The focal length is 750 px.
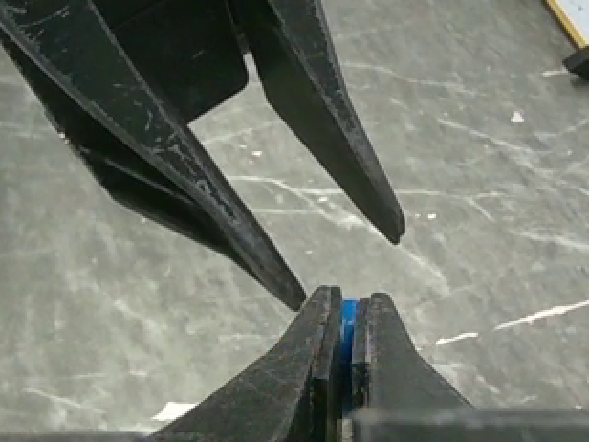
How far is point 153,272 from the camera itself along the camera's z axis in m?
0.53

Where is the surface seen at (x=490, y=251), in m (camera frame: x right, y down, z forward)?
(0.144, 0.023, 0.541)

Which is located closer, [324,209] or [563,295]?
[563,295]

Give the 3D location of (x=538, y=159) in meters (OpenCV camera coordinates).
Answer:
(0.199, -0.050, 0.595)

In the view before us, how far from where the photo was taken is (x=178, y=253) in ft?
1.77

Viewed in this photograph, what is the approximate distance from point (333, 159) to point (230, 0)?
56 mm

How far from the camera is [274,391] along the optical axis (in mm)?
92

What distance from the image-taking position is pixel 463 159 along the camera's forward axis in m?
0.59

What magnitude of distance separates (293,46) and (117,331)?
0.34 m

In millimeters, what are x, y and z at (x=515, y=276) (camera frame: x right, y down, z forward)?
(159, 40, 528)

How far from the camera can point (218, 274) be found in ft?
1.73

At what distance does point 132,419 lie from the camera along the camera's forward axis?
0.47m

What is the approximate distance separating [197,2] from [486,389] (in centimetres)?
34.5

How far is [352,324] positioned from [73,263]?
1.457ft

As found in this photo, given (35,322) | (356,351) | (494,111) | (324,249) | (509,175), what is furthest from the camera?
(494,111)

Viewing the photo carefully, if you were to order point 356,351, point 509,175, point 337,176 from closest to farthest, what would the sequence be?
point 356,351 → point 337,176 → point 509,175

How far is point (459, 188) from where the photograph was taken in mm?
576

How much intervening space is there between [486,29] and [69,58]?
0.57 m

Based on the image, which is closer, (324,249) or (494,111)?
(324,249)

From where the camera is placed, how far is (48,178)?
0.58m

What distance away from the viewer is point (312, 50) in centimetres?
20.3

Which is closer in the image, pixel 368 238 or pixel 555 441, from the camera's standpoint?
pixel 555 441

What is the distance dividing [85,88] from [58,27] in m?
0.01
